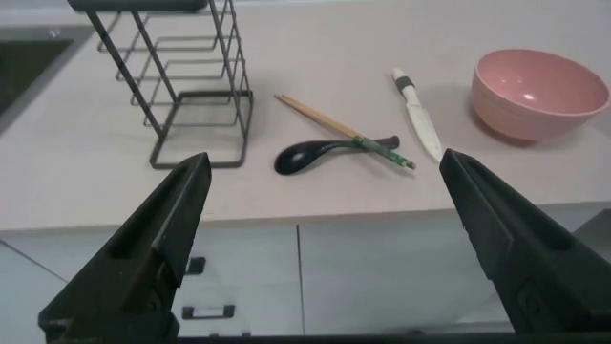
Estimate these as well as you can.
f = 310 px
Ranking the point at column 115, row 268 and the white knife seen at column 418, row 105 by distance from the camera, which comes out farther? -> The white knife seen at column 418, row 105.
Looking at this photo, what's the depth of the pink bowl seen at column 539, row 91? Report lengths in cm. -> 43.6 centimetres or so.
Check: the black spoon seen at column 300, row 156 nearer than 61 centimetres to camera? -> Yes
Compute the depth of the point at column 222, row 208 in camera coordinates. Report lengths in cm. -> About 34.2 centimetres from the camera.
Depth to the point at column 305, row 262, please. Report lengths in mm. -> I'd say 470 millimetres.
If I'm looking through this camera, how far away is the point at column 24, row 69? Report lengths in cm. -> Approximately 54.5 centimetres.
